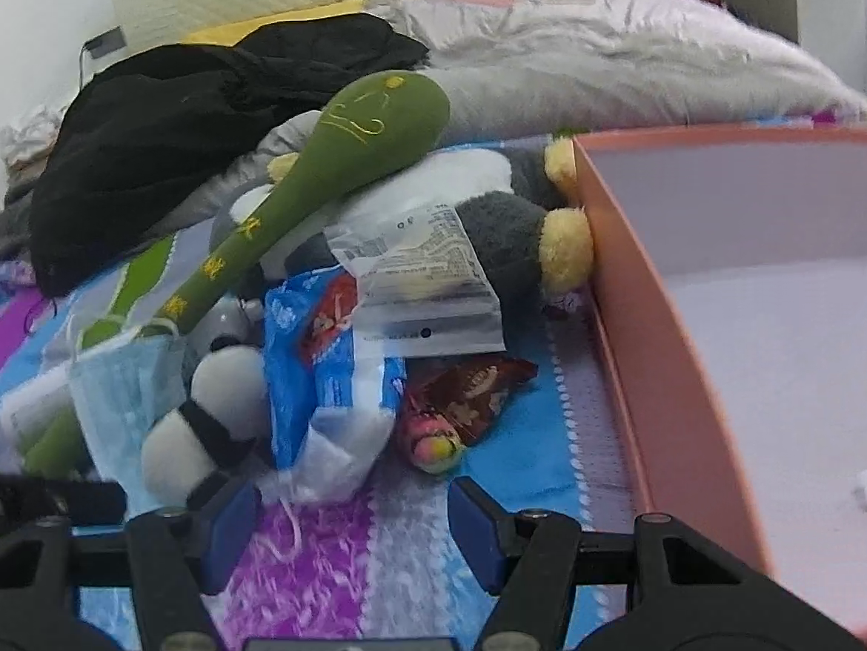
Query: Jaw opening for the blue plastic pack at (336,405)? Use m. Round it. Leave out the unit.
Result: 0.07
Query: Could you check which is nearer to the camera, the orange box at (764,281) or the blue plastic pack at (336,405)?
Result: blue plastic pack
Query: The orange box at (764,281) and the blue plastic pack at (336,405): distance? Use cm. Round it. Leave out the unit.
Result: 34
